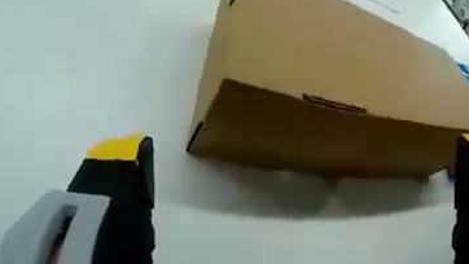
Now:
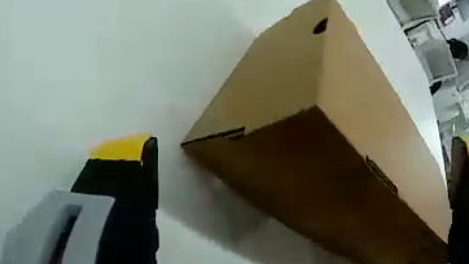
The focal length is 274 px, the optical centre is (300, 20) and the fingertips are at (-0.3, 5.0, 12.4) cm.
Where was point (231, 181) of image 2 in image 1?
[237, 158]
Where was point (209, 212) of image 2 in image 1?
[231, 192]
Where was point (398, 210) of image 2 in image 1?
[387, 124]
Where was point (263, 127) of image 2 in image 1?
[213, 106]
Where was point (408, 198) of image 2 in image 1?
[392, 107]
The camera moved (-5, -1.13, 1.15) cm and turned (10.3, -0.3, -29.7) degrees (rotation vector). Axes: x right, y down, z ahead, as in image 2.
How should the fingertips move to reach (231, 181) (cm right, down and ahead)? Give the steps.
In image 1: (237, 158)
Lens distortion: large, but it has little effect on this depth
With the camera's turn undone = (237, 158) rotated by (-10.3, 0.3, 29.7) degrees = (153, 167)
Shift in x = 153 - 231 = -78 px
Pixels from centre = 153 - 300 = -147 px
Depth = (focal length × move right - pixels from centre × move ahead) / shift = (274 × (-5) - (-147) × 1.15) / (-78) = (-1370 - (-169.05)) / (-78) = -1200.95 / (-78) = 15.4 cm
Right of the camera ≈ -4.5 cm
Down from the camera ≈ 10.6 cm
From the fingertips = (right, down, depth) - fingertips = (-4.5, 10.6, 15.4) - (-0.3, 5.0, 12.4) = (-4.2, 5.6, 3.0) cm
If I closed now, would that point be between the fingertips? no
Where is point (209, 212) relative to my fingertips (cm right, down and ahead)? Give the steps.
In image 1: (231, 192)
Lens distortion: too large to triangulate
Depth by eye ≈ 14.1 cm
Right of the camera ≈ -6.0 cm
Down from the camera ≈ 12.7 cm
From the fingertips = (right, down, depth) - fingertips = (-6.0, 12.7, 14.1) - (-0.3, 5.0, 12.4) = (-5.7, 7.7, 1.7) cm
If I closed now, would that point be between the fingertips? no
